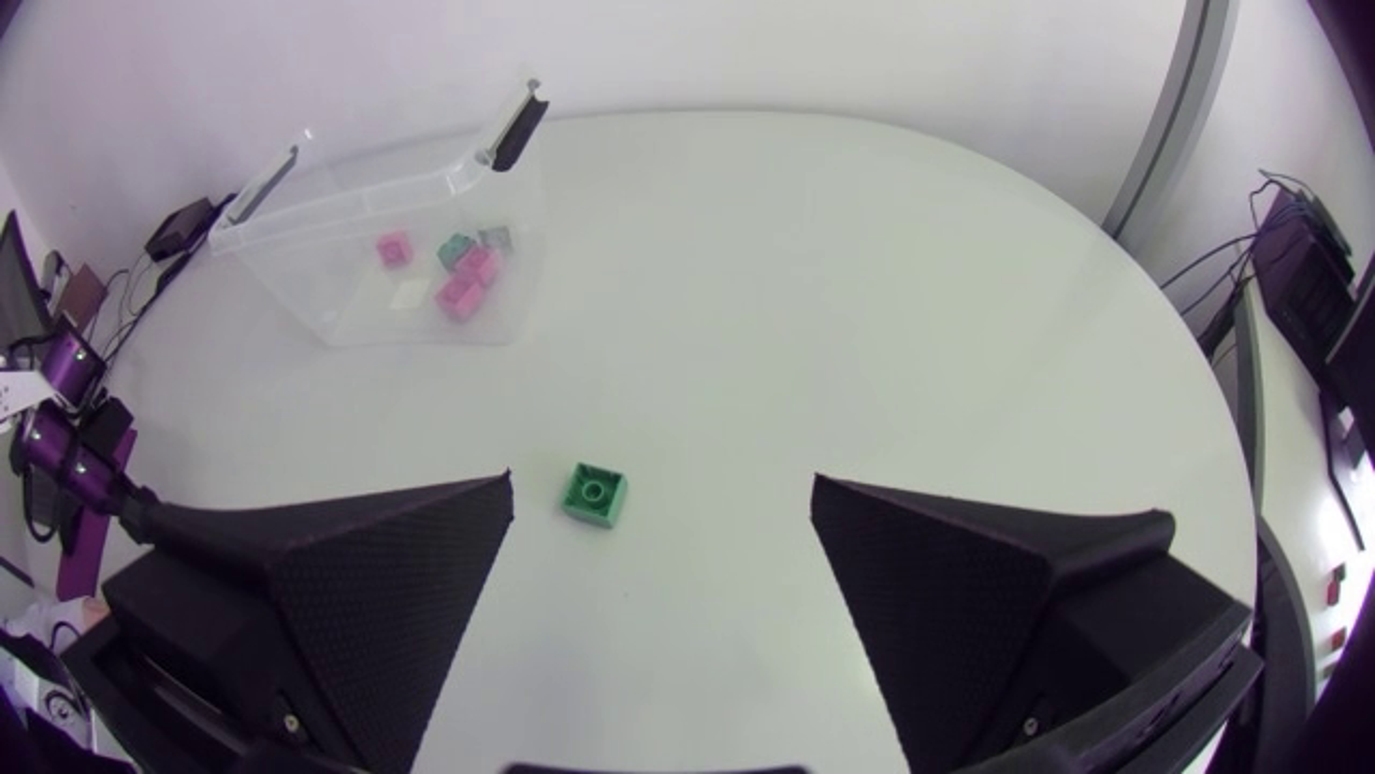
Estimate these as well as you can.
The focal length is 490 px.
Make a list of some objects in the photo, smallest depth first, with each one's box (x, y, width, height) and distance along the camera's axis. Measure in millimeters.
clear plastic bin: [208, 80, 340, 266], 272 mm
pink plastic block: [376, 230, 36, 39], 296 mm
green plastic block: [563, 462, 64, 67], 300 mm
pink plastic block: [455, 245, 46, 41], 323 mm
pink plastic block: [436, 273, 50, 49], 350 mm

